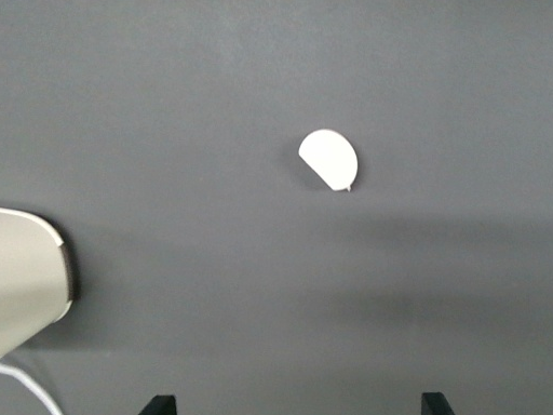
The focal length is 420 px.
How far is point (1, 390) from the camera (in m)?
0.56
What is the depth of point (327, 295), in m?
0.49
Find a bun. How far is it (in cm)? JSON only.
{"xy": [331, 158], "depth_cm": 41.6}
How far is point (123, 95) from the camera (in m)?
0.43
